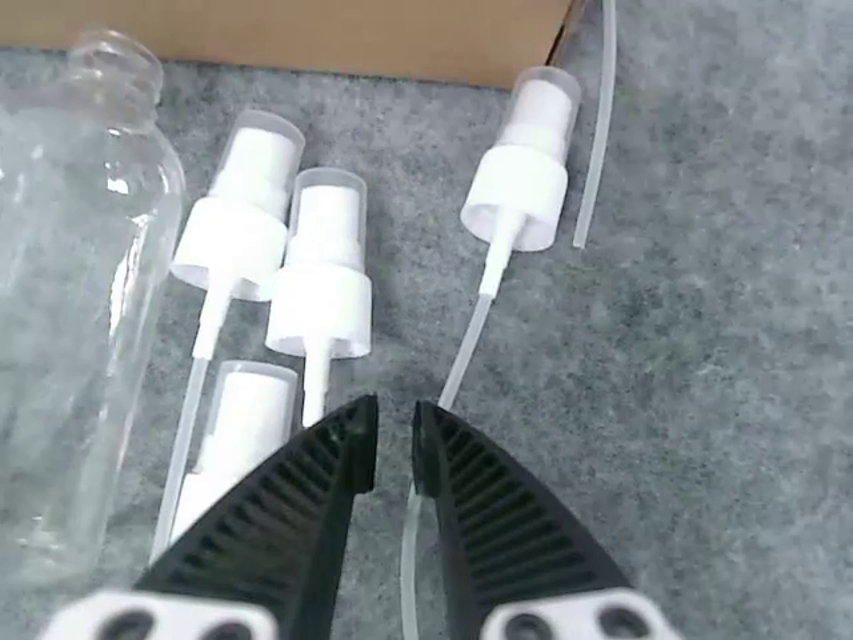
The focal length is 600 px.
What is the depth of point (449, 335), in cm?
14.9
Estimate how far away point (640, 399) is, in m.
0.15
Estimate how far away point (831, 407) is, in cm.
15.0
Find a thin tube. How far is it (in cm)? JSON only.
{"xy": [603, 108], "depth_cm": 16.1}
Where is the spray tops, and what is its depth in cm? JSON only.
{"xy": [321, 283], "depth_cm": 13.4}
